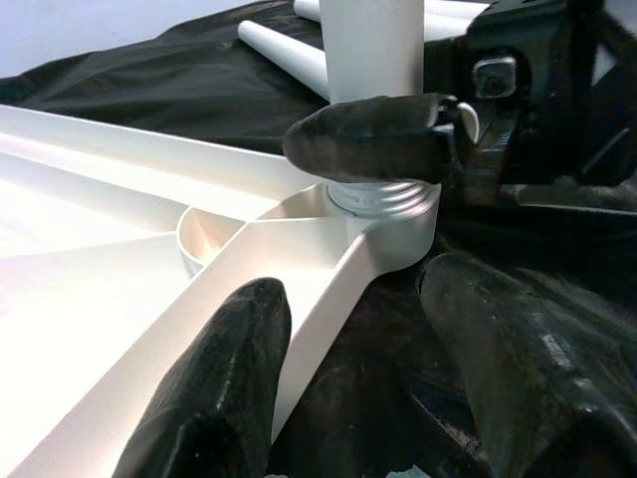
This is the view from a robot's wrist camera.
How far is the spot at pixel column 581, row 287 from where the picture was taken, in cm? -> 16.7 centimeters.
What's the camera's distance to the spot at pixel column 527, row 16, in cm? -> 11.5 centimeters.
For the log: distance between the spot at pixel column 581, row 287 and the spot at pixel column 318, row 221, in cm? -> 11.3 centimeters.
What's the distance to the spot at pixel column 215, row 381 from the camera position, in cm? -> 6.1 centimeters.
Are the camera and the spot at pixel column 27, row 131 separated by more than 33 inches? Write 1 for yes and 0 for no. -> 0
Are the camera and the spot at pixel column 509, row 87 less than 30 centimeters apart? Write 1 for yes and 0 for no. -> 1
